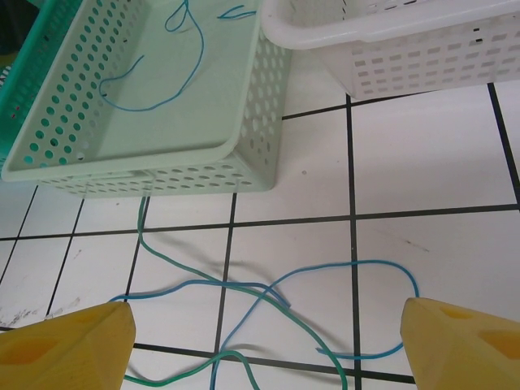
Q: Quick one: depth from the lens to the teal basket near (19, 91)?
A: 13.1 in
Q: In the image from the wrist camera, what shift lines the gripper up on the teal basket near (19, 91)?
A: left 10.0 in, up 1.0 in
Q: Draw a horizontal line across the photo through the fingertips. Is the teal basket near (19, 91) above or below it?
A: above
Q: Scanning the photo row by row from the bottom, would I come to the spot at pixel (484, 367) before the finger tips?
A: yes
